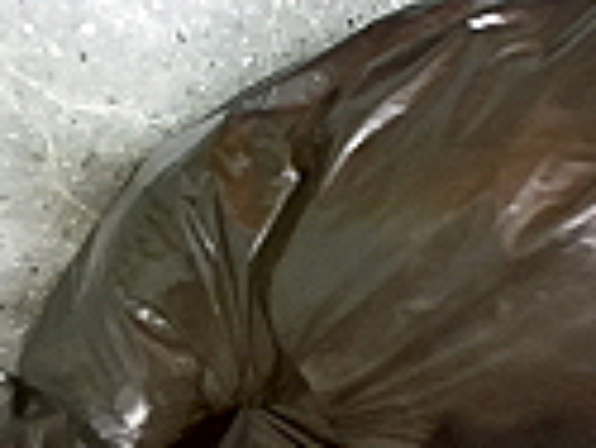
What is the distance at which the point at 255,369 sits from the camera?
13.5 cm

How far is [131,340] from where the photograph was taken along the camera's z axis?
13.7 cm

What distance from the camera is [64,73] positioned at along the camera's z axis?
221mm

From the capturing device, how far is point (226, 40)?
249 mm

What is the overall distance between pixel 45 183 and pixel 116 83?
0.064 m

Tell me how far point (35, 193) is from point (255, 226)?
156 millimetres

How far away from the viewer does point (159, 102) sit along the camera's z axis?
0.245 m

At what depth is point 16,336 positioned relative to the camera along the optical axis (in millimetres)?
239

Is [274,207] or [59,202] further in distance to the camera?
[59,202]

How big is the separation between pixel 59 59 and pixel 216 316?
0.552 ft

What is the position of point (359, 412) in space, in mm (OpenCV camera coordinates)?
(19, 56, 129)

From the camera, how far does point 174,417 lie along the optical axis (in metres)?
0.138

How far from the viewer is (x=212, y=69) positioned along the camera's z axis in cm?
25.1

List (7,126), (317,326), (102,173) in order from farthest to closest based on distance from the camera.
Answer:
1. (102,173)
2. (7,126)
3. (317,326)

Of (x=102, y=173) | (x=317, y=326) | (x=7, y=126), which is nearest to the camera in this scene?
(x=317, y=326)

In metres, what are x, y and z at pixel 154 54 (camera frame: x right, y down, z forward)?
(-0.077, -0.092, 0.237)

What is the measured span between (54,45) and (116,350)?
0.537 feet

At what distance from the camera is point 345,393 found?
0.420 ft

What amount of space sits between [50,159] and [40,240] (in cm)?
4.3

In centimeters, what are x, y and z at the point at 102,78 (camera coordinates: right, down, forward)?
(-10.2, -7.6, 22.9)

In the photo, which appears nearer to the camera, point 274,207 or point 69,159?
point 274,207

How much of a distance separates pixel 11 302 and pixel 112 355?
0.131m

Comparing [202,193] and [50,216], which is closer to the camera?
[202,193]
